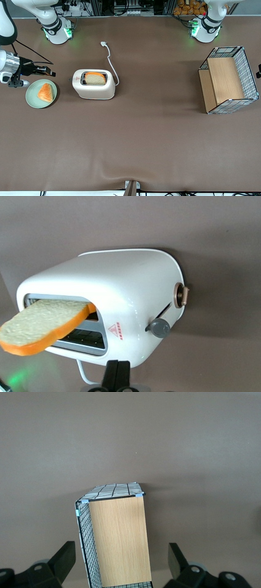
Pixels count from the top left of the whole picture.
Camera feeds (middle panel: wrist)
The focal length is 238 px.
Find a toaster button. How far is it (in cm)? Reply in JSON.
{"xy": [158, 327], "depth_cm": 27.4}
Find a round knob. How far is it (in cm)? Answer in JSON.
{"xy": [180, 296], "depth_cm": 35.8}
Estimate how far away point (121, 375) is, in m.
0.132
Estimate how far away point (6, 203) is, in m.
0.538
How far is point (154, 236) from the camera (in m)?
0.392
